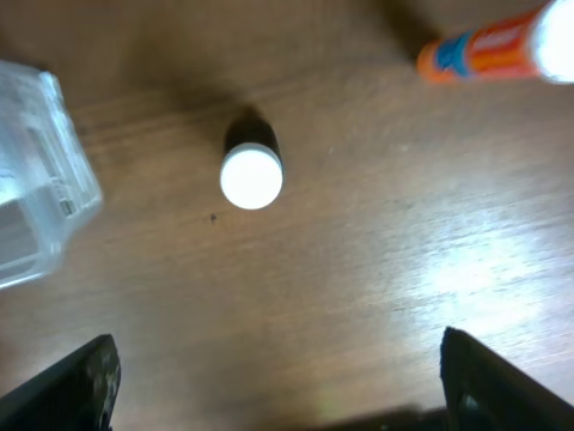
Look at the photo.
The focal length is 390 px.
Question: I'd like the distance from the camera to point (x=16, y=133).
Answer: The camera is separated from point (x=16, y=133) by 8.0 in.

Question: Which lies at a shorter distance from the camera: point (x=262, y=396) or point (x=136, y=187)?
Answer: In this photo, of point (x=262, y=396) and point (x=136, y=187), the one closer to the camera is point (x=136, y=187).

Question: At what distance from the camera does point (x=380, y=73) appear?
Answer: The scene depth at point (x=380, y=73) is 11.0 in.

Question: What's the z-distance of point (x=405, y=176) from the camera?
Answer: Seen from the camera, point (x=405, y=176) lies at a depth of 11.9 in.

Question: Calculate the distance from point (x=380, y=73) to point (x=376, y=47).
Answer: From point (x=380, y=73) to point (x=376, y=47) it is 0.7 in.

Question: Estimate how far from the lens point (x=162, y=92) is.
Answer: In camera coordinates, point (x=162, y=92) has a depth of 10.8 in.

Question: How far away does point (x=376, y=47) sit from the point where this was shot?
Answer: The depth of point (x=376, y=47) is 10.8 in.

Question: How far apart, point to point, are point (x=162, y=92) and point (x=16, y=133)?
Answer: The estimated distance from point (x=16, y=133) to point (x=162, y=92) is 4.0 in.

